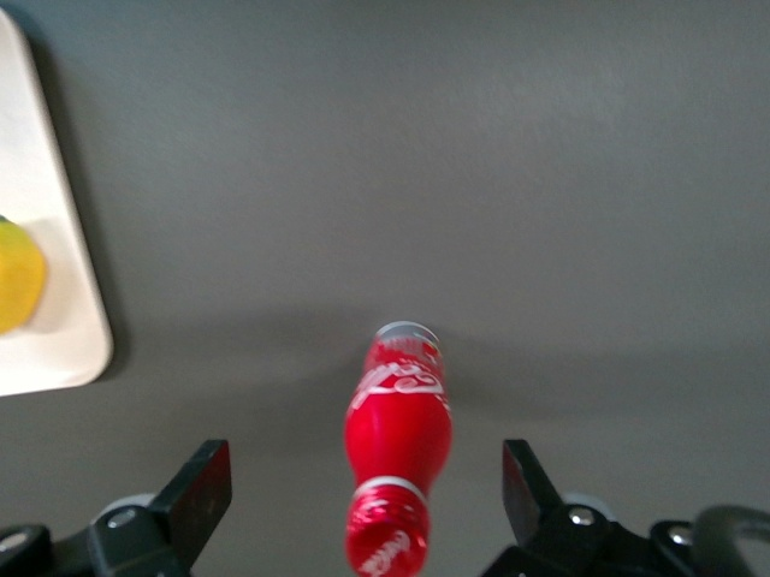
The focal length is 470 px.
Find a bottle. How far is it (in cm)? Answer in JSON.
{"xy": [397, 421], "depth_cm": 18.9}
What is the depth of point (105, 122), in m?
0.305
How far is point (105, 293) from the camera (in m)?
0.329
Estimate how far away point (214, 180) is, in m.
0.309
